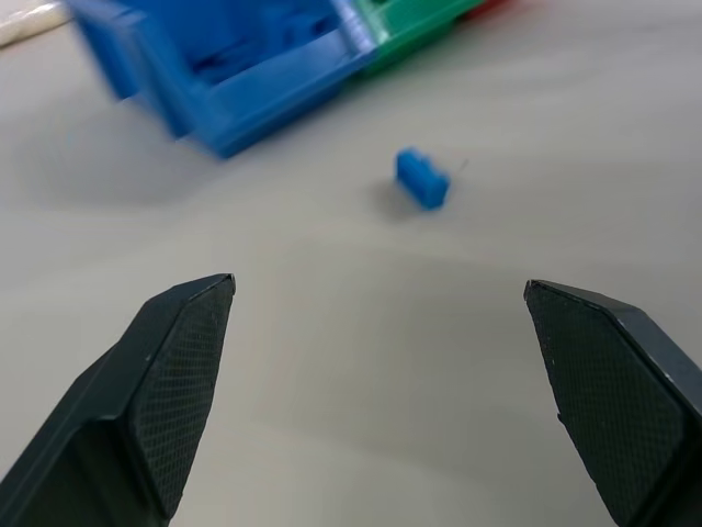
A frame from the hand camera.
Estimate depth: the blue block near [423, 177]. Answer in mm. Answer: 195 millimetres or so.
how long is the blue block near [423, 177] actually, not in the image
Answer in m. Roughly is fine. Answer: Roughly 0.03 metres.
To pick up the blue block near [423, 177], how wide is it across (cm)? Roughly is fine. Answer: Somewhere near 2 centimetres.
